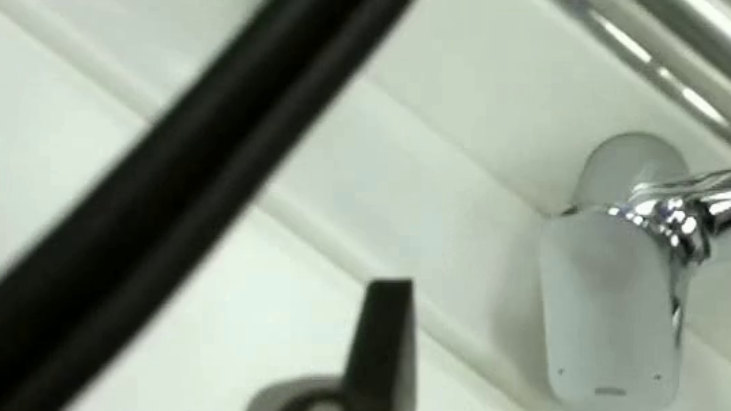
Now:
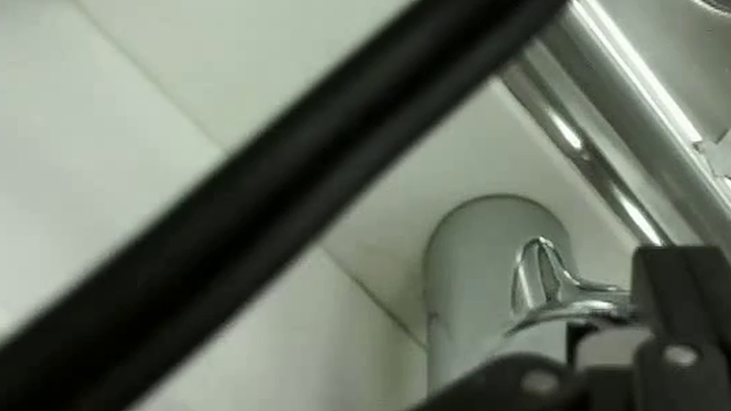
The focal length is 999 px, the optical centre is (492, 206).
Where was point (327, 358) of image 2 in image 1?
[511, 253]
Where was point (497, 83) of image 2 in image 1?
[609, 55]
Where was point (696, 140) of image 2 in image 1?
out of view
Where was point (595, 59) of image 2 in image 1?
[718, 37]
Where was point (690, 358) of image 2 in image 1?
on the gripper
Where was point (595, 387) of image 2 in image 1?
on the gripper
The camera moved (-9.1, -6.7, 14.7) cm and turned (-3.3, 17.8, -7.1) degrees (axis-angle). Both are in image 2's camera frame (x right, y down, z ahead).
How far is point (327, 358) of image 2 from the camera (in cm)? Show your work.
Same point in image 1: (511, 253)
Lens distortion: small
Corrected for the turn = (511, 253) rotated by (3.3, -17.8, 7.1) degrees = (190, 178)
Disparity in y = 178 - 358 = -180 px
Pixels from centre = 178 - 206 = -28 px
Depth = (focal length * move down - pixels from centre * move ahead) / disparity = (999 * (-6.7) - (-28) * 14.7) / (-180) = (-6693.3 - (-411.6)) / (-180) = -6281.7 / (-180) = 34.9 cm
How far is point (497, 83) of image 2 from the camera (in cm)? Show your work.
Same point in image 1: (609, 55)
Lens distortion: small
Corrected for the turn = (609, 55) rotated by (3.3, -17.8, 7.1) degrees = (318, -10)
Disparity in x = 318 - 497 = -179 px
Pixels from centre = 318 - 492 = -174 px
Depth = (focal length * move right - pixels from centre * move ahead) / disparity = (999 * (-9.1) - (-174) * 14.7) / (-179) = (-9090.9 - (-2557.8)) / (-179) = -6533.1 / (-179) = 36.5 cm
